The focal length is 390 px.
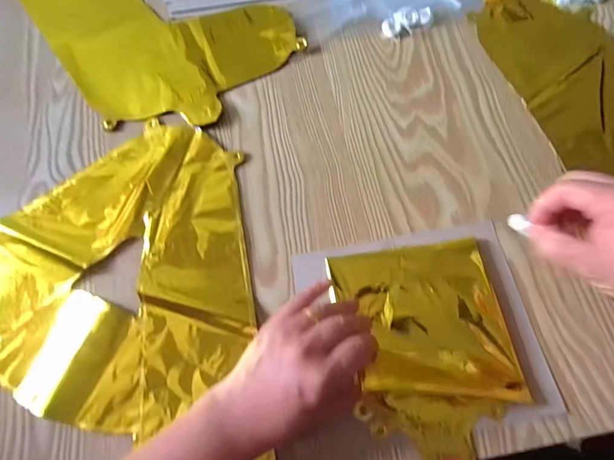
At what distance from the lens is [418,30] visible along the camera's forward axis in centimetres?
44.2

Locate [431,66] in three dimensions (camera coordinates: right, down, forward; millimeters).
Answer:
(143, -187, 431)

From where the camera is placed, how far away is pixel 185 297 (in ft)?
1.169

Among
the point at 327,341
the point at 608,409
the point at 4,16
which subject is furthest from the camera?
the point at 4,16

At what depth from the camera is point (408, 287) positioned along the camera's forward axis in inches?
13.64

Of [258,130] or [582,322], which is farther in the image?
[258,130]

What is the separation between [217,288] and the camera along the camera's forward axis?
0.359m

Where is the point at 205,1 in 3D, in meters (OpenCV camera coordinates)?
(-0.133, -0.299, 0.490)

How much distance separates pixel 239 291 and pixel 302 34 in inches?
12.24

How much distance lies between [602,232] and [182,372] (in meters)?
0.330

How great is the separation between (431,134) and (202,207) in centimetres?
24.8

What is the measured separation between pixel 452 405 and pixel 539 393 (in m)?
0.072

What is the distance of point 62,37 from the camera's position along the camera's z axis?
1.550 ft

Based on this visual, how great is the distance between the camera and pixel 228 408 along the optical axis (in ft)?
0.896

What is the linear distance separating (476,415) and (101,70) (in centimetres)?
52.3

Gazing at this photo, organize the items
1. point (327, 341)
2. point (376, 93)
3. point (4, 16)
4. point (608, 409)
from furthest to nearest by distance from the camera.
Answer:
point (4, 16), point (376, 93), point (608, 409), point (327, 341)

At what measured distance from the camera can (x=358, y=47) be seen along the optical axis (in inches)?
17.57

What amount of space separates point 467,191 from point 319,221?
148 mm

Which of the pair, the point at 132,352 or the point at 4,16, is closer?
the point at 132,352

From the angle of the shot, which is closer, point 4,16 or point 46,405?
point 46,405

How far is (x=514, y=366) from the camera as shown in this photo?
1.039ft

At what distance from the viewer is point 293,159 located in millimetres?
404

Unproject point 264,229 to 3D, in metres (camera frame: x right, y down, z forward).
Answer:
(-0.041, -0.001, 0.378)
